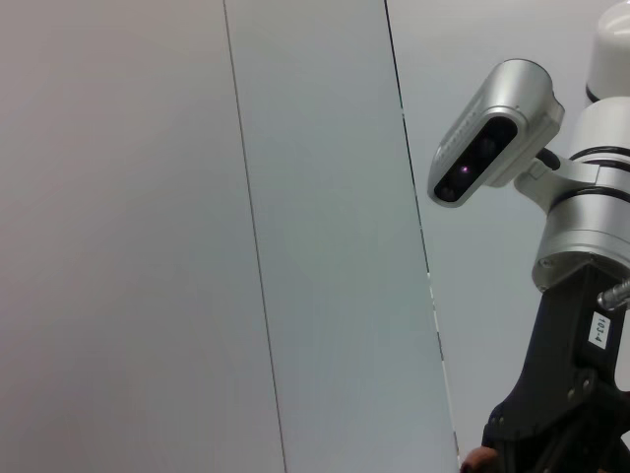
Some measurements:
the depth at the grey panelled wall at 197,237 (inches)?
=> 21.8 inches.
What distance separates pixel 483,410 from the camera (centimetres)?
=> 87.6 centimetres.
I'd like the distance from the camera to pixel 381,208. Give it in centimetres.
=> 83.8 centimetres.
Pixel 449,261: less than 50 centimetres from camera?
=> No.
